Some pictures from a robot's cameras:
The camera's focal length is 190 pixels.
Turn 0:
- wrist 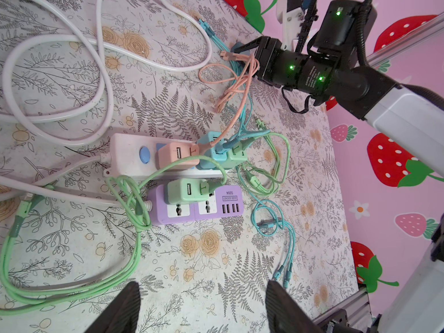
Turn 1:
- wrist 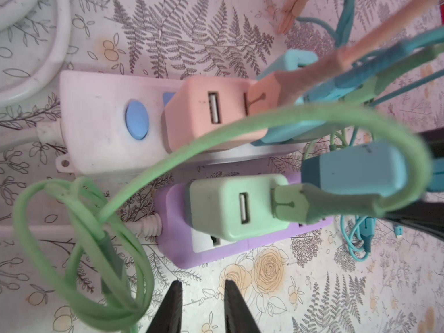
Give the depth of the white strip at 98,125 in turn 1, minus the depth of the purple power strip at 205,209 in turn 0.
-187 millimeters
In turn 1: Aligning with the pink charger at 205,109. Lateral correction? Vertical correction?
Right: 2 millimeters, then up: 77 millimeters
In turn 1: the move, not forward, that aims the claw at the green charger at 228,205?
Right: 11 millimeters, then up: 44 millimeters
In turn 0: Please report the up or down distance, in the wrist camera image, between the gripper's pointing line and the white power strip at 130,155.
Up: 8 millimeters
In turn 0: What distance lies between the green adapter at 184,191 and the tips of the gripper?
133 millimeters
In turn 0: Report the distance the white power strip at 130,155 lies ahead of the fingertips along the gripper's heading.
164 millimeters
